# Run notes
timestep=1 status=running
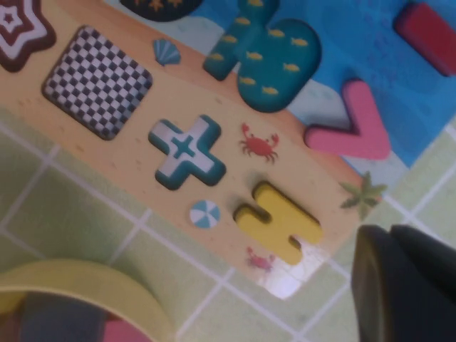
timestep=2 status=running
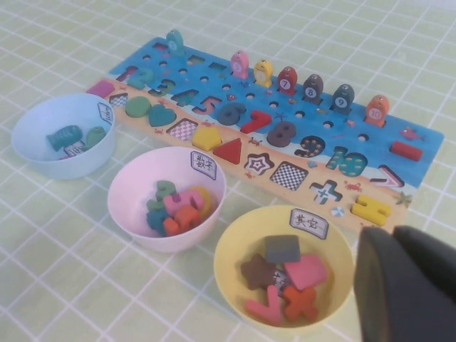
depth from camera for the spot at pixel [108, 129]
About 54.3 cm
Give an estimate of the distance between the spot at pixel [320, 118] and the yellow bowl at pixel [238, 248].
About 22.1 cm
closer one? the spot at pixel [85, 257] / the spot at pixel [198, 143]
The spot at pixel [85, 257]
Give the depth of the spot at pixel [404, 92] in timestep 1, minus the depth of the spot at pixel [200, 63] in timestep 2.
-45.7 cm
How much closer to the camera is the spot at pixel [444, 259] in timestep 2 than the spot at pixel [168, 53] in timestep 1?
8.4 cm
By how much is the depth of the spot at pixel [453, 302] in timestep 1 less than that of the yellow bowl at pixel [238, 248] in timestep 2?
34.1 cm
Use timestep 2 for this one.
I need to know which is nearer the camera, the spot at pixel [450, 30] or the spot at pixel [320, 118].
The spot at pixel [320, 118]
